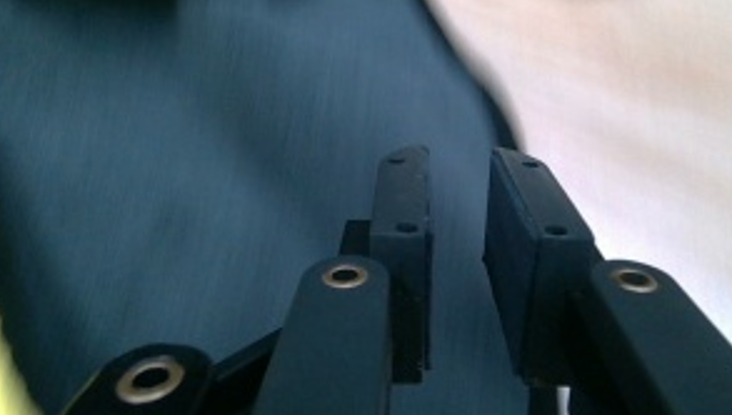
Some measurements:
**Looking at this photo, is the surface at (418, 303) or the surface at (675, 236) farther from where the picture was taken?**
the surface at (675, 236)

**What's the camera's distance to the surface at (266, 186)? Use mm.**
176 mm

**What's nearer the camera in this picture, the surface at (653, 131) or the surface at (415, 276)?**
the surface at (415, 276)

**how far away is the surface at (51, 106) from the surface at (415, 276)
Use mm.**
176 mm

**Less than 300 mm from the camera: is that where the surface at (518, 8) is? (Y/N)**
Y

